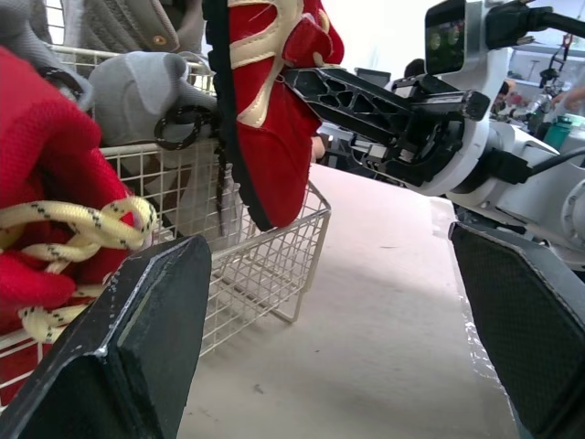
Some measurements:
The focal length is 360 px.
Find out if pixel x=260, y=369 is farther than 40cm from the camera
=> Nope.
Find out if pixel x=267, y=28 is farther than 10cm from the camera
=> Yep.
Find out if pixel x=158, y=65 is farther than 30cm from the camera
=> Nope.
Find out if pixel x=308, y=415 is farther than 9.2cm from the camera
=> Yep.
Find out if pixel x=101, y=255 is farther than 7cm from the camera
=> Yep.
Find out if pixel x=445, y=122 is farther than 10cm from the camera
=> Yep.
